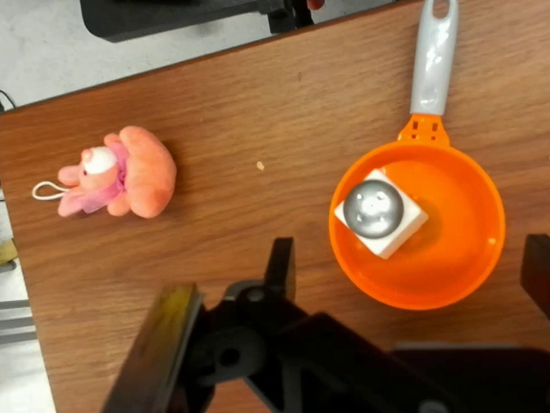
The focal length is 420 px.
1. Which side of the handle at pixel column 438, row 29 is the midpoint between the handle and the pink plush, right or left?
left
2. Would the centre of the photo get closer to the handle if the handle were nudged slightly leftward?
yes
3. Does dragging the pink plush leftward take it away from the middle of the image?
yes
